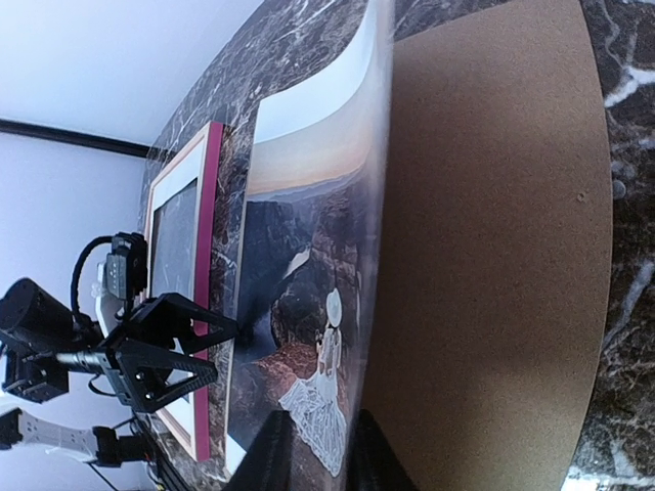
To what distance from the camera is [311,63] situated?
0.287 metres

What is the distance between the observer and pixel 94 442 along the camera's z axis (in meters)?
0.530

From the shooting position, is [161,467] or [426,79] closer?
[426,79]

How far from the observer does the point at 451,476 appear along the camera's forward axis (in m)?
0.145

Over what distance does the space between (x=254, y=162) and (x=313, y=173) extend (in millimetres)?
95

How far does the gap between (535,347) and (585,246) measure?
48 millimetres

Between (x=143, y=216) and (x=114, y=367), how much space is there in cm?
64.6

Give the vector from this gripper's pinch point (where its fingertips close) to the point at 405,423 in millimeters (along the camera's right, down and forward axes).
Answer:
(48, 46, 80)

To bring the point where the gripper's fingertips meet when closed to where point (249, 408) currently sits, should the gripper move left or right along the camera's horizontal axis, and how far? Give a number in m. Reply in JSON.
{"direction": "left", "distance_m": 0.063}

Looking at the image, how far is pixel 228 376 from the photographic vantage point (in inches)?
13.07

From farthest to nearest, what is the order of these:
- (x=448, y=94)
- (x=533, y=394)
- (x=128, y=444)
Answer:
(x=128, y=444), (x=448, y=94), (x=533, y=394)

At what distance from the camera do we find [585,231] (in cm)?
11.5

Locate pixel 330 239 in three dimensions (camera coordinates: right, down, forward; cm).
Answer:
(0.8, -0.4, 23.5)

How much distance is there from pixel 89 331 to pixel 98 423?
2.371 ft

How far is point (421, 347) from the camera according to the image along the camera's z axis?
0.175m

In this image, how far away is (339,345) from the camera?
21.1cm

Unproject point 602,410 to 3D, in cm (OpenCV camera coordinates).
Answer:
(11.4, 6.6, 9.8)

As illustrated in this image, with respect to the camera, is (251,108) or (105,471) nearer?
(251,108)

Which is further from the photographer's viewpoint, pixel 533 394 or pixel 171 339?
pixel 171 339

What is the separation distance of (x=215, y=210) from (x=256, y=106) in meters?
0.134

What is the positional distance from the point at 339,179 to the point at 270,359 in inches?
6.03

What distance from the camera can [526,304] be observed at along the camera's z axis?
13.4 cm

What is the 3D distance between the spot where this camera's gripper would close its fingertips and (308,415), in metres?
0.152

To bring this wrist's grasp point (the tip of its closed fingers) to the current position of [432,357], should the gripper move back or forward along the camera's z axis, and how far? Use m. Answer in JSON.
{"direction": "forward", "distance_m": 0.075}

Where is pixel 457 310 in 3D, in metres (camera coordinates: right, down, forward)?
(0.069, 0.031, 0.161)

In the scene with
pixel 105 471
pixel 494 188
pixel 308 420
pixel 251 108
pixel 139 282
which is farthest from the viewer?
pixel 105 471

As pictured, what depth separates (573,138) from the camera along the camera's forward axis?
4.76 inches
